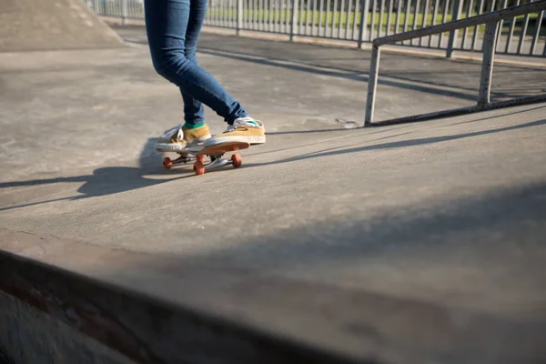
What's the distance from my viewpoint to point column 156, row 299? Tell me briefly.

5.2 ft.

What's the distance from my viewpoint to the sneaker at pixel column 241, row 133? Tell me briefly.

9.1 ft.

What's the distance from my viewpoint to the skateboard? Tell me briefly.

10.0 ft.

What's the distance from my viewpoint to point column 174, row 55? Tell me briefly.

8.9 ft.

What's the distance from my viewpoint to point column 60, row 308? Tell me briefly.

5.7 ft.

